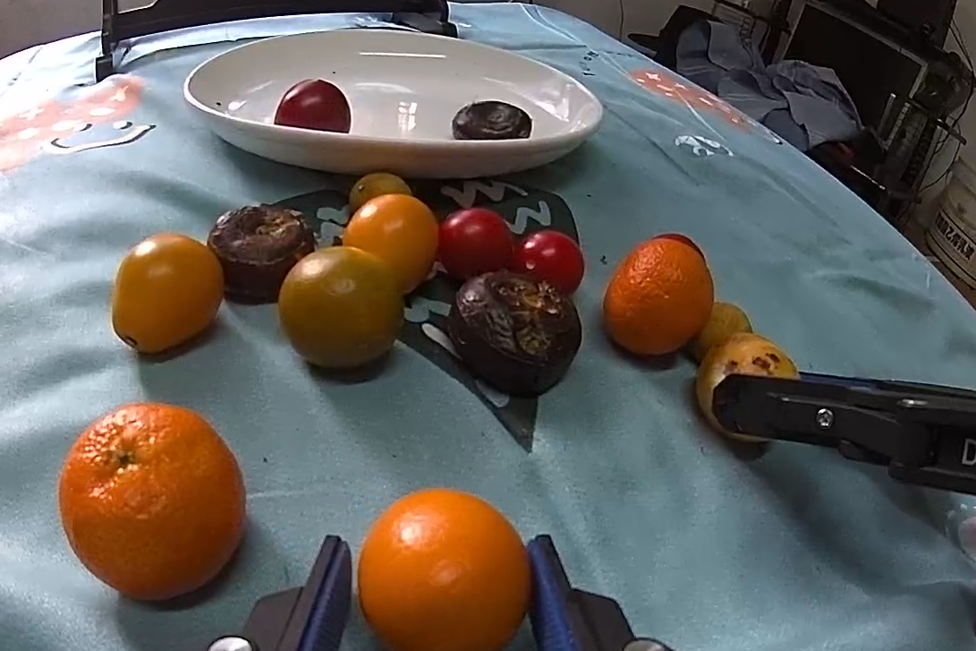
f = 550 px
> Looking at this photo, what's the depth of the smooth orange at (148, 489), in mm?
I'd say 101 millimetres.
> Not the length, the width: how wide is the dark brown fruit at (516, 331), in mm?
It's about 41 millimetres across.
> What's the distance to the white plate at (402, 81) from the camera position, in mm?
Around 360 millimetres.
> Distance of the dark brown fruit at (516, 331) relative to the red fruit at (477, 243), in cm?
Best guess: 5.1 centimetres.
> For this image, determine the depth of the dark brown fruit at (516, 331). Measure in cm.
Its depth is about 16.5 centimetres.
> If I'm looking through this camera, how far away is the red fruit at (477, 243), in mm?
About 197 millimetres.
